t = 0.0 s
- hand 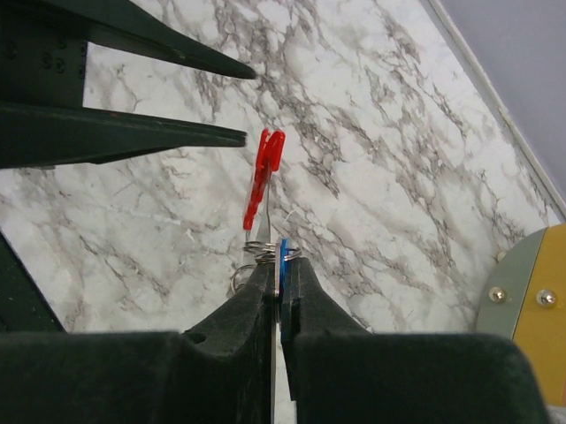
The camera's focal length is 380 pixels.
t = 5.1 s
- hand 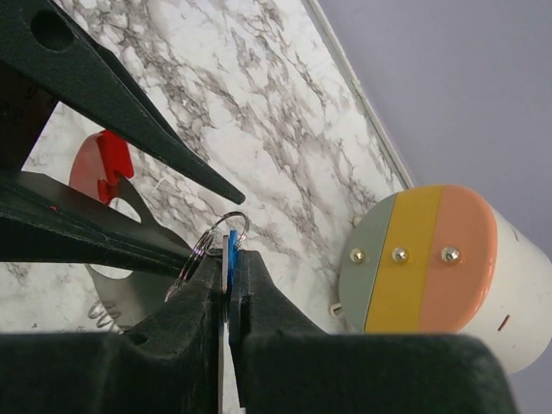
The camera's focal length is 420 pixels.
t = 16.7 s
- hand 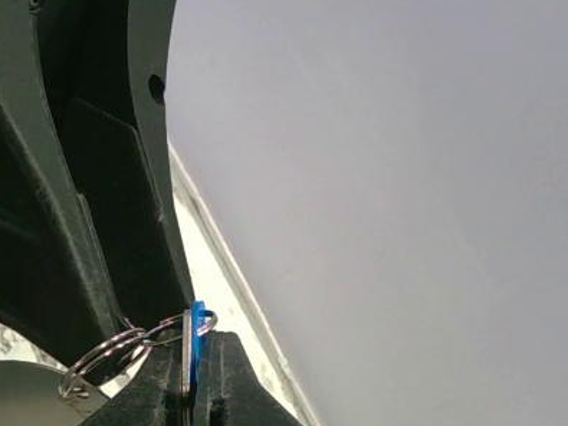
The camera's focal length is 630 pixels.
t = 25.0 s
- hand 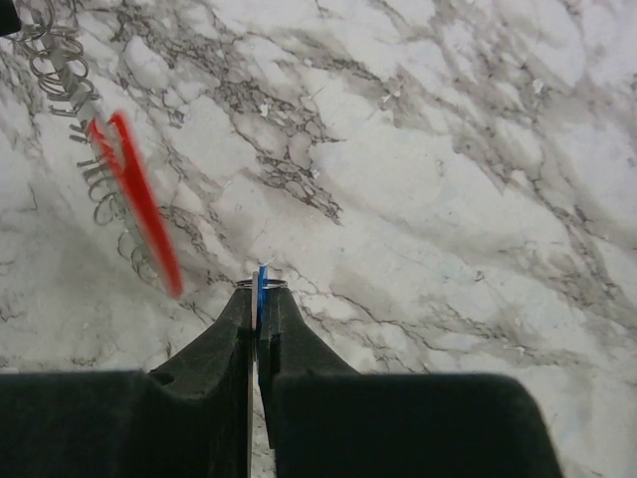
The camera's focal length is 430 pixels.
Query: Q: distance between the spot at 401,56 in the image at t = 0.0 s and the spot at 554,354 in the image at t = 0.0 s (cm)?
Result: about 47.3 cm
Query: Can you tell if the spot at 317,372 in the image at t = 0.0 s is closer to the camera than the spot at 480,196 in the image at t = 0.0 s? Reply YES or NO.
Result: YES
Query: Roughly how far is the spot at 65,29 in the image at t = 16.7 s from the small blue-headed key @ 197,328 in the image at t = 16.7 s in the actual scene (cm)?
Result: about 10.1 cm
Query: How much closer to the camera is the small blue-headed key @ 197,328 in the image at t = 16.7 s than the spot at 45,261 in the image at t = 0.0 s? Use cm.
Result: 31.9 cm
